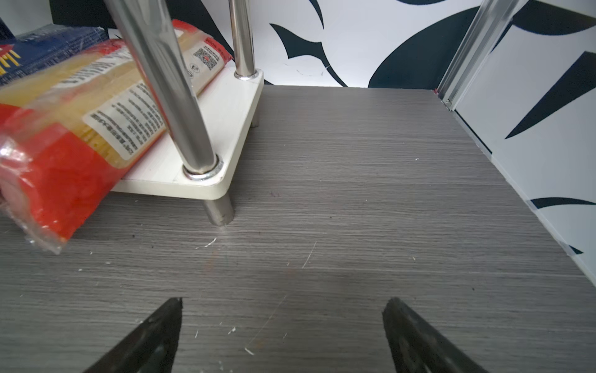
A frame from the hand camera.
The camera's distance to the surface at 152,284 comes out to 6.8 in.
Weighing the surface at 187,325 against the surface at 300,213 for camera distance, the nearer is the surface at 187,325.
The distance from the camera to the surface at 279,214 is 8.5 in.
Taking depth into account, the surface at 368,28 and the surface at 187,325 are 18.6 in apart.
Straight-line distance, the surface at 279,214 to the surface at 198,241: 3.2 in.
